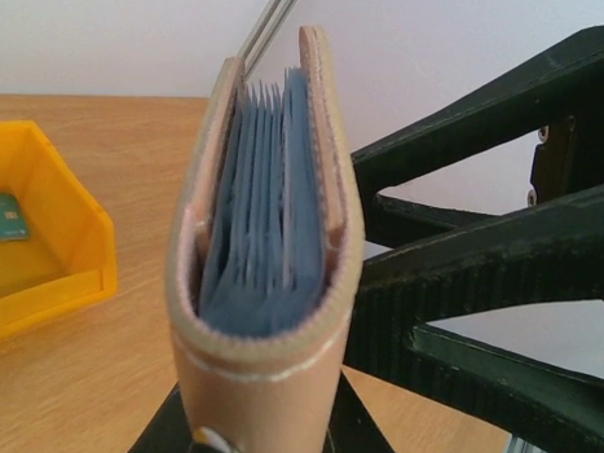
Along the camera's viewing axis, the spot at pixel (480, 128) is 4.7 inches out.
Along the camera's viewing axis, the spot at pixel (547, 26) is 25.9 inches out.
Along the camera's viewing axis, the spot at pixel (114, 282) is 17.1 inches out.
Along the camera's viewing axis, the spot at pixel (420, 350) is 3.4 inches out.
